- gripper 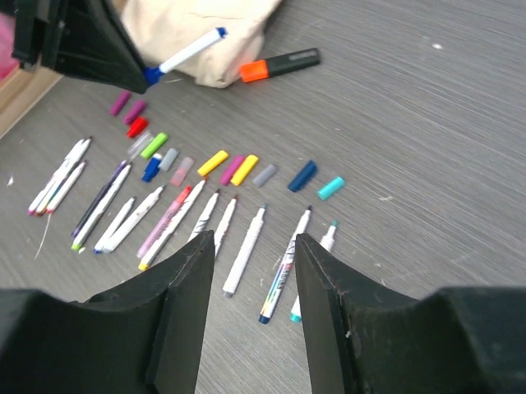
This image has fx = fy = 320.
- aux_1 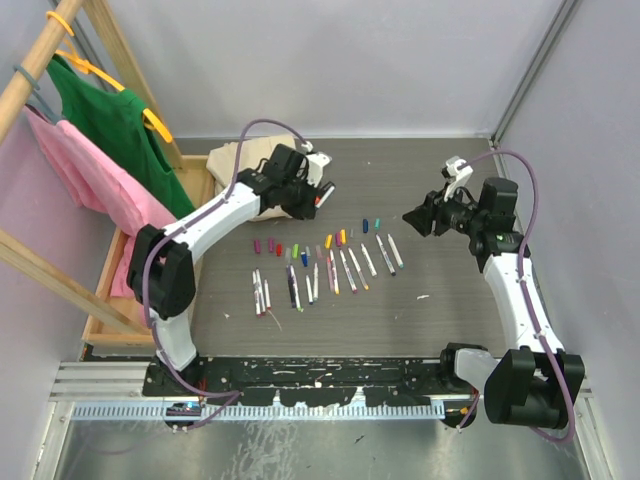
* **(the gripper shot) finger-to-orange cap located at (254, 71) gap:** 34cm
